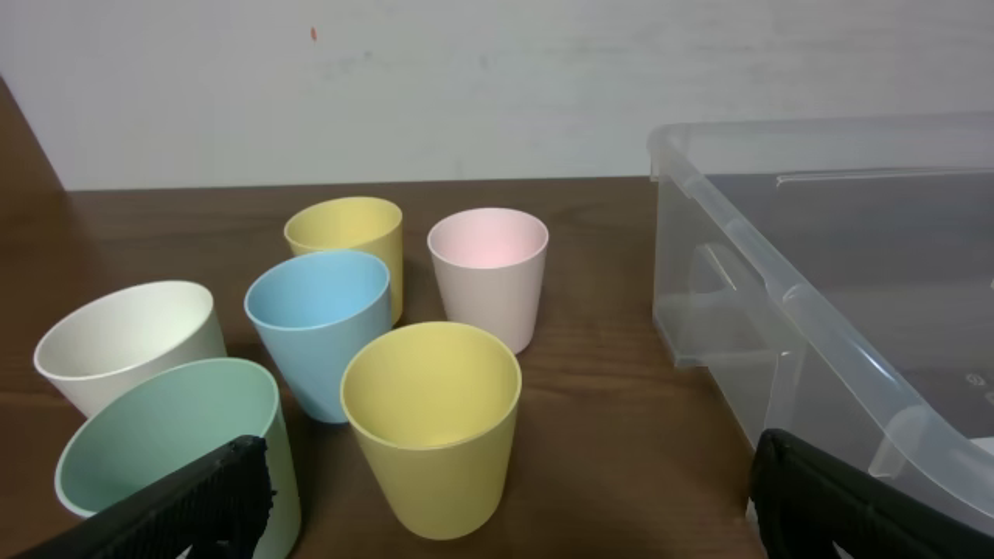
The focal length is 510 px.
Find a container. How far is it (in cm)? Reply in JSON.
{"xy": [808, 312], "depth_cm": 17.5}
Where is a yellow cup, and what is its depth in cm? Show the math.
Pixel: (430, 420)
Edges: (403, 328), (491, 515)
Size in pixels = √((491 - 403)² + (515 - 328)²) = 207 px
Real size ≈ 9.9 cm
Depth = focal length · real size / size in pixels = 510 · 9.9 / 207 = 24.4 cm
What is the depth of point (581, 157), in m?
0.58
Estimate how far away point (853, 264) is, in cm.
39.1
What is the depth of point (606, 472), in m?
0.27
